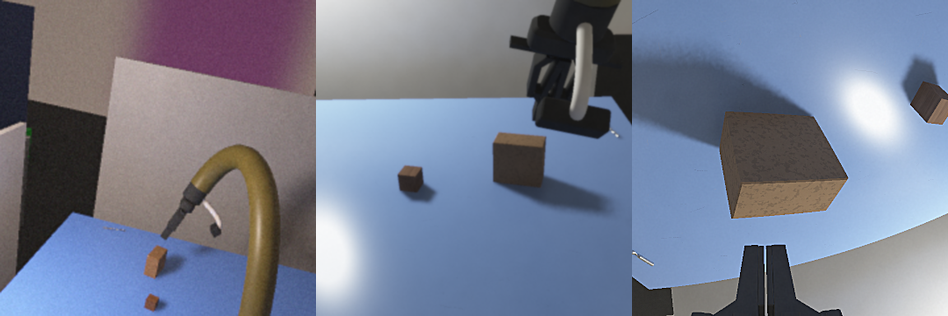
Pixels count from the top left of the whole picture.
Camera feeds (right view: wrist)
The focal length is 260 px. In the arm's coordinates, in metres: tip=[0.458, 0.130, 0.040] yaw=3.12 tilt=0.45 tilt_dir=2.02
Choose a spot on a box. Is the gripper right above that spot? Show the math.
Box: at (778, 165)
Where the gripper would land: (751, 202)
Error right in the image ≈ 0.018 m
Error up in the image ≈ 0.013 m
Image right, in the arm's axes = (cos(yaw), sin(yaw)) = (cos(3.12), sin(3.12)) = (-1.000, 0.022)
Image up, in the arm's axes = (-sin(yaw), cos(yaw)) = (-0.022, -1.000)
Move = error right × image right + error up × image up = 0.018 × (-1.000, 0.022) + 0.013 × (-0.022, -1.000) = (-0.018, -0.013) m
Target = tip + move = (0.458, 0.130) + (-0.018, -0.013) = (0.440, 0.117) m
Length of the move = √((-0.018)² + (-0.013)²) = 0.022 m
Lined up (within 0.02 m)? 0.022 ≥ 0.02, so no
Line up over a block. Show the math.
Block: at (932, 103)
Where the gripper would land: (751, 202)
Error right in the image ≈ 0.158 m
Error up in the image ≈ 0.016 m
Image right, in the arm's axes = (cos(yaw), sin(yaw)) = (cos(3.12), sin(3.12)) = (-1.000, 0.022)
Image up, in the arm's axes = (-sin(yaw), cos(yaw)) = (-0.022, -1.000)
Move = error right × image right + error up × image up = 0.158 × (-1.000, 0.022) + 0.016 × (-0.022, -1.000) = (-0.158, -0.013) m
Target = tip + move = (0.458, 0.130) + (-0.158, -0.013) = (0.300, 0.117) m
Length of the move = √((-0.158)² + (-0.013)²) = 0.159 m
Lined up before moving (within 0.02 m)? 0.159 ≥ 0.02, so no
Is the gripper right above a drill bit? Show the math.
Drill bit: at (637, 255)
Where the gripper would land: (751, 202)
Error right in the image ≈ -0.141 m
Error up in the image ≈ -0.163 m
Image right, in the arm's axes = (cos(yaw), sin(yaw)) = (cos(3.12), sin(3.12)) = (-1.000, 0.022)
Image up, in the arm's axes = (-sin(yaw), cos(yaw)) = (-0.022, -1.000)
Move = error right × image right + error up × image up = -0.141 × (-1.000, 0.022) + (-0.163) × (-0.022, -1.000) = (0.145, 0.160) m
Target = tip + move = (0.458, 0.130) + (0.145, 0.160) = (0.603, 0.290) m
Length of the move = √(0.145² + 0.160²) = 0.216 m
Lined up (within 0.02 m)? 0.216 ≥ 0.02, so no
